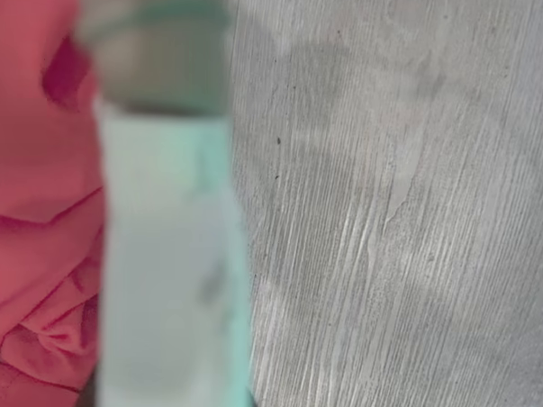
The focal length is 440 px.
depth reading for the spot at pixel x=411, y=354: 35 centimetres
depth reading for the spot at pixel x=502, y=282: 35 centimetres
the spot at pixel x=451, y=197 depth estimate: 35 centimetres
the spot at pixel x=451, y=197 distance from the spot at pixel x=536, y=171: 6 centimetres
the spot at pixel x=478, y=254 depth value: 35 centimetres
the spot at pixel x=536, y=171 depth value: 35 centimetres
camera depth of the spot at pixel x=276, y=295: 35 centimetres
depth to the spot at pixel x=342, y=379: 36 centimetres
